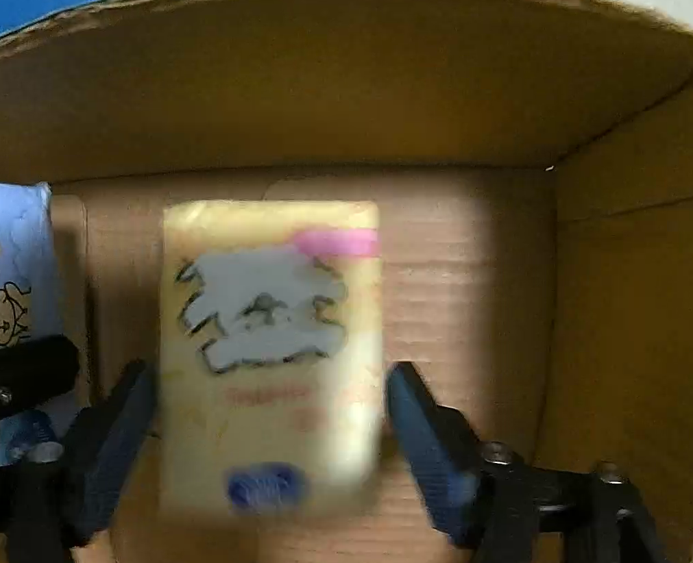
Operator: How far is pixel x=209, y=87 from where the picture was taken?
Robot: 8.9 centimeters.
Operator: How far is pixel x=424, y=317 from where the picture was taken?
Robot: 15.8 centimeters.
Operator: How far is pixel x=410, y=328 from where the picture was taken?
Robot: 15.8 centimeters.
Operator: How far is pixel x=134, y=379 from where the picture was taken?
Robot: 9.4 centimeters.
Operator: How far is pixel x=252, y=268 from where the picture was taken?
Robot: 10.6 centimeters.
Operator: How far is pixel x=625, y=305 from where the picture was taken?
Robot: 10.7 centimeters.
